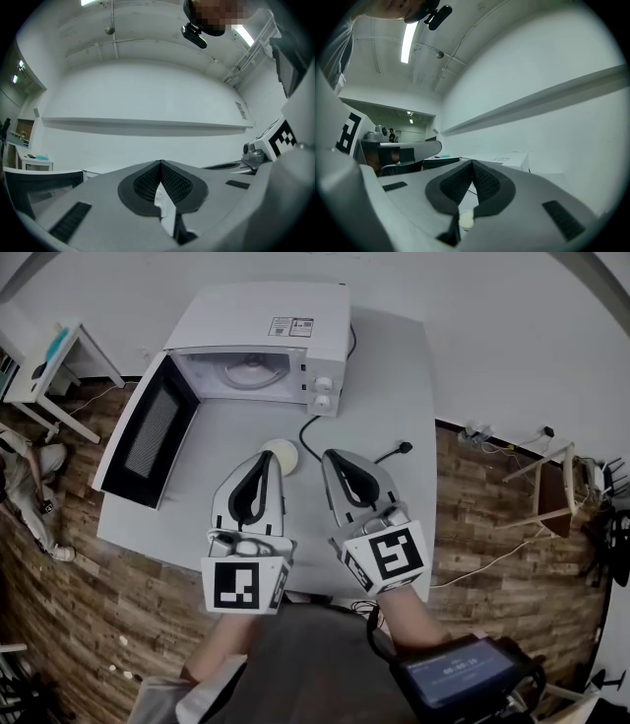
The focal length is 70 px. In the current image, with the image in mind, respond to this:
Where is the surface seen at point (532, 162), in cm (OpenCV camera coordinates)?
(56.8, 35.1, 54.5)

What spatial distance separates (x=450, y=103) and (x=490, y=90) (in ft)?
4.492

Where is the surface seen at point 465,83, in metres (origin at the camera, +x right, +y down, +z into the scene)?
(-0.147, -0.862, 1.425)

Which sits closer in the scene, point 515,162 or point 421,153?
point 421,153

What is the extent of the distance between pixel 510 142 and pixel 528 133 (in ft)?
0.714

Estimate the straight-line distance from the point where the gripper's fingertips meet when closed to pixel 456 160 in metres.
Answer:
0.439

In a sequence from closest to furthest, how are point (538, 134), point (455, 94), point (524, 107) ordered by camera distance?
point (538, 134) → point (524, 107) → point (455, 94)

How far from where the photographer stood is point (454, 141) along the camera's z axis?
1.780 m

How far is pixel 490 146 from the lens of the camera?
96.1 cm

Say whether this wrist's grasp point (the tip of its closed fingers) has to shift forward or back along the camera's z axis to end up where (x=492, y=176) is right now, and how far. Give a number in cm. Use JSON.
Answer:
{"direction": "back", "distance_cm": 3.8}

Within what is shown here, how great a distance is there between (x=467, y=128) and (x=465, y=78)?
1078 mm

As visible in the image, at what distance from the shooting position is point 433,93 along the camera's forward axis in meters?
2.525

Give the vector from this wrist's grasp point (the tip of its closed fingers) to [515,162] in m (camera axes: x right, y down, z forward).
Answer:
(0.190, 0.105, 0.165)

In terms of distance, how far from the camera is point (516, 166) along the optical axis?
0.227 metres

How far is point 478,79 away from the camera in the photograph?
1.095 m

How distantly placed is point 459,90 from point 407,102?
1.806m

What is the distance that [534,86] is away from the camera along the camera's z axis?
1.571 feet

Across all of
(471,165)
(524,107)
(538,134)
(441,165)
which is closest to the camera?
(471,165)

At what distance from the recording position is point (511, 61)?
0.649 meters

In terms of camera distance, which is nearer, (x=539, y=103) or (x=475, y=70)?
(x=539, y=103)

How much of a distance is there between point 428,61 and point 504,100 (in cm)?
225.2

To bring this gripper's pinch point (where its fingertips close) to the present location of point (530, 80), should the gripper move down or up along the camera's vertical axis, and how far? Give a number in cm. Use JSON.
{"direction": "up", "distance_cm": 45.5}

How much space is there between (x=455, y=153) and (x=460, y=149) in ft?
0.854

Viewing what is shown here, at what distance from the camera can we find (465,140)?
4.672 feet

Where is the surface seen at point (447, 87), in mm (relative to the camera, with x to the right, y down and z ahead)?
(-913, -1357, 2447)

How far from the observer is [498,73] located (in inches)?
31.10

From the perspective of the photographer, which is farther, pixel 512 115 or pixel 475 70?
pixel 475 70
